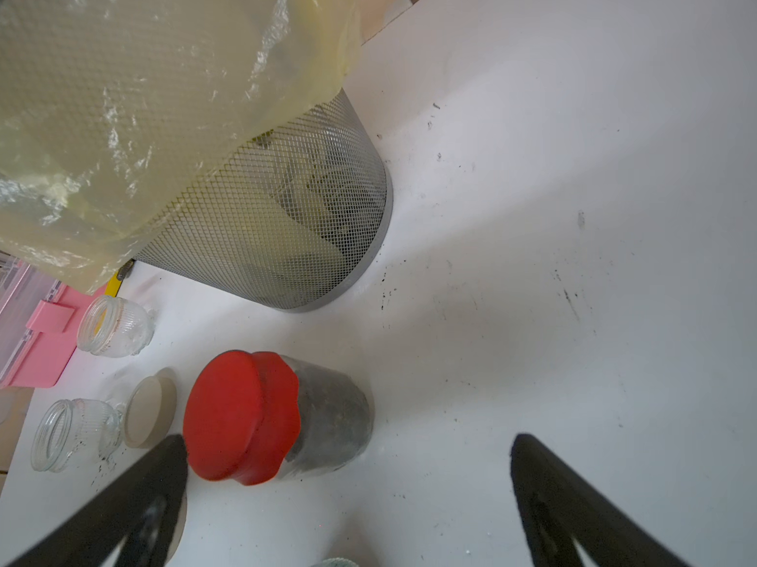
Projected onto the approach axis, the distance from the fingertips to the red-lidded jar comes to 6.5 centimetres.
